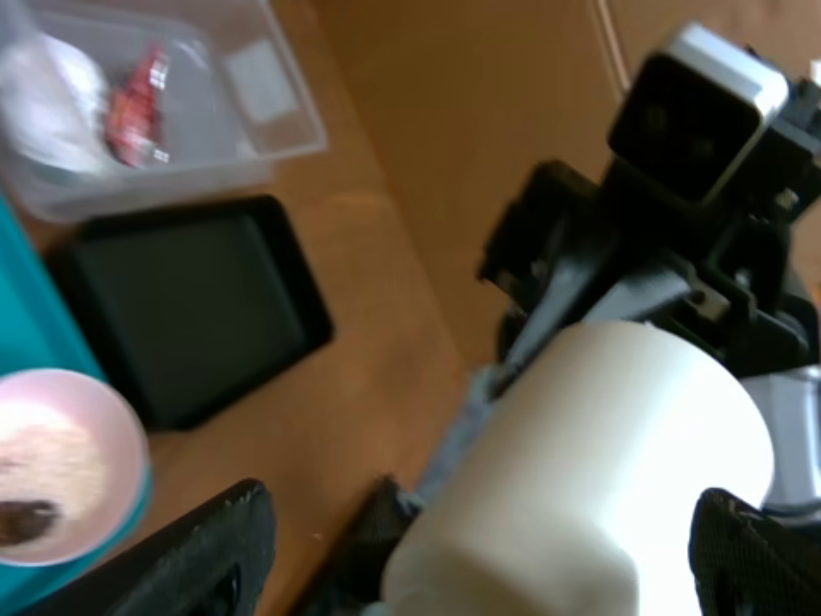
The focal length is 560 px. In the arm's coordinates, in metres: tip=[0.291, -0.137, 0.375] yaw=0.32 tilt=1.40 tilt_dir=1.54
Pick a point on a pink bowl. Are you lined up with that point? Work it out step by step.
Pink bowl: at (65, 392)
Spot straight below the gripper: left of the picture
Offset right in the picture ≈ 0.074 m
Offset up in the picture ≈ 0.168 m
Picture right, in the arm's axes = (cos(yaw), sin(yaw)) = (cos(0.32), sin(0.32)) = (0.949, 0.315)
Picture up, in the arm's axes = (-sin(yaw), cos(yaw)) = (-0.315, 0.949)
Move = offset right · picture right + offset up · picture up = 0.074 · (0.949, 0.315) + 0.168 · (-0.315, 0.949) = (0.017, 0.183) m
New position = tip + move = (0.291, -0.137) + (0.017, 0.183) = (0.308, 0.046) m
Length of the move = √(0.017² + 0.183²) = 0.184 m
Lined up (within 0.02 m)? 0.184 ≥ 0.02, so no
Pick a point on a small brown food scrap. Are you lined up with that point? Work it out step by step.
Small brown food scrap: at (16, 521)
Spot straight below the gripper: left of the picture
Offset right in the picture ≈ 0.093 m
Offset up in the picture ≈ 0.089 m
Picture right, in the arm's axes = (cos(yaw), sin(yaw)) = (cos(0.32), sin(0.32)) = (0.949, 0.315)
Picture up, in the arm's axes = (-sin(yaw), cos(yaw)) = (-0.315, 0.949)
Move = offset right · picture right + offset up · picture up = 0.093 · (0.949, 0.315) + 0.089 · (-0.315, 0.949) = (0.060, 0.114) m
New position = tip + move = (0.291, -0.137) + (0.060, 0.114) = (0.351, -0.023) m
Length of the move = √(0.060² + 0.114²) = 0.129 m
Lined up (within 0.02 m)? 0.129 ≥ 0.02, so no
